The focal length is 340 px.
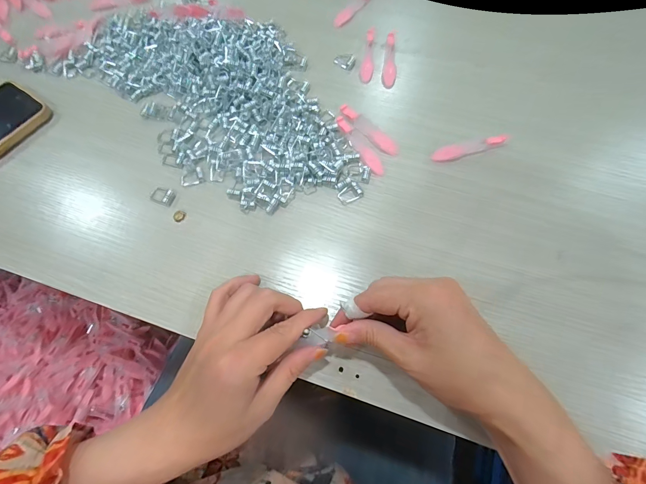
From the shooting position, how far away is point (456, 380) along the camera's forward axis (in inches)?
8.07

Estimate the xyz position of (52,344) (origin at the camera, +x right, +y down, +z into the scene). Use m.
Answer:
(-0.465, 0.175, 0.598)

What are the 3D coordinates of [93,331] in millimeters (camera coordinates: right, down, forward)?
(-407, 158, 614)

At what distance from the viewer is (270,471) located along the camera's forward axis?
345 mm

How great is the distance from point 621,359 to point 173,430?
0.334m

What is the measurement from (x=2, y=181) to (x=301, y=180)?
298mm

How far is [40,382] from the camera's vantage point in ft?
1.873

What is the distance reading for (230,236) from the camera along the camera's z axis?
311mm

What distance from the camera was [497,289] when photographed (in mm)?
284

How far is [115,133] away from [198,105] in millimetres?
90

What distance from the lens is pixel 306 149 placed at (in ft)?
1.098

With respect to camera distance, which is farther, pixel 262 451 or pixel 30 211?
pixel 262 451

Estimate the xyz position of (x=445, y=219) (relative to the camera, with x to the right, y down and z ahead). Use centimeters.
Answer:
(11.2, -2.1, 31.2)

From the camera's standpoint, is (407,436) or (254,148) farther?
(407,436)

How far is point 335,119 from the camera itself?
1.166 feet

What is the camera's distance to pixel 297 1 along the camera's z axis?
0.430 metres

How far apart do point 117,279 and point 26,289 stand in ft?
2.039

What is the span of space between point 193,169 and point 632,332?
0.407m

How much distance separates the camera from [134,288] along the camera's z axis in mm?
292

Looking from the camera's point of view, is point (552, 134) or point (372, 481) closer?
point (372, 481)

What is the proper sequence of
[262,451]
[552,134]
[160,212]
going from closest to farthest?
[160,212] → [262,451] → [552,134]

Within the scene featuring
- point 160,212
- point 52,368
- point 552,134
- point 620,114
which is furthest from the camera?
point 552,134

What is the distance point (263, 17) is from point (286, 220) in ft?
0.911
